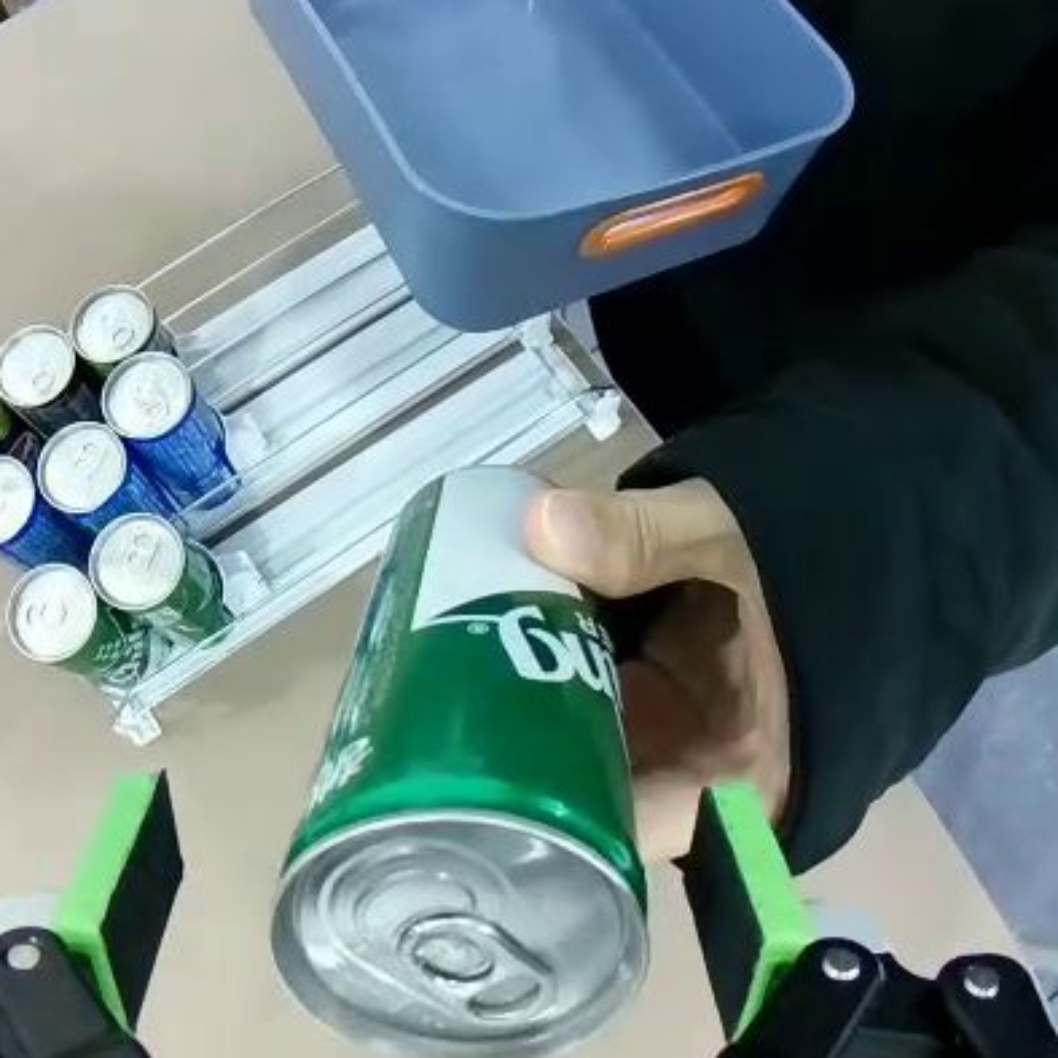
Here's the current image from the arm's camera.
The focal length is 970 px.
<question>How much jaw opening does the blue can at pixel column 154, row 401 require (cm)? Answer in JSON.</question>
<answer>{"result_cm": 5.0}</answer>
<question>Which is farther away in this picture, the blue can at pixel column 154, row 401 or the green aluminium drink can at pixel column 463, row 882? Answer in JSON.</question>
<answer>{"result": "blue can"}</answer>
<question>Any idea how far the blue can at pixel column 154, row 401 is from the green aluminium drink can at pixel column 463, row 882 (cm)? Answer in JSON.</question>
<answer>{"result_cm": 41.7}</answer>
